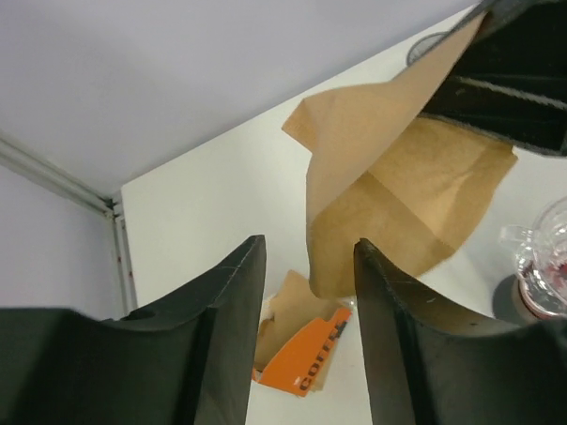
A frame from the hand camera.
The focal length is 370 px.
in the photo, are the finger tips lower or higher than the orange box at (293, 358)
higher

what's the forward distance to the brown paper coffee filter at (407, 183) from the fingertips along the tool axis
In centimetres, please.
3.0 centimetres

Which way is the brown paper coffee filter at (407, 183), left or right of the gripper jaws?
right

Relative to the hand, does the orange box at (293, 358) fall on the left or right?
left

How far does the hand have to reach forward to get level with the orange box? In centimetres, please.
4.9 centimetres

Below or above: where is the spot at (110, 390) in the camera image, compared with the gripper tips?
below

